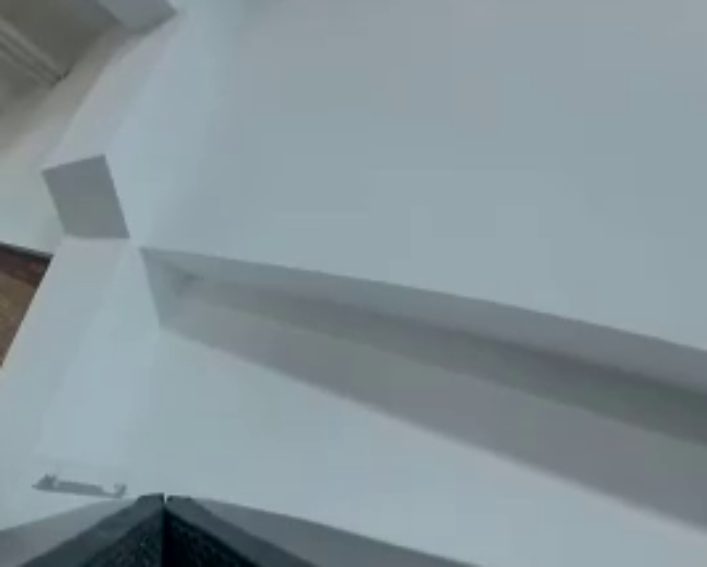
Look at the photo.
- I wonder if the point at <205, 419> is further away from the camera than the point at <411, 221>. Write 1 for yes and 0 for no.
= 1
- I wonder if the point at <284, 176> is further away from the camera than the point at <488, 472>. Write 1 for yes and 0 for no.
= 1
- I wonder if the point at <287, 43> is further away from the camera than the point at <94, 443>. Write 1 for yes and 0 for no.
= 1
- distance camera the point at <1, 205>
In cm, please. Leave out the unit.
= 153.2
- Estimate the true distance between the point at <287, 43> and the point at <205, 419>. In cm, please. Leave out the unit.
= 88.1
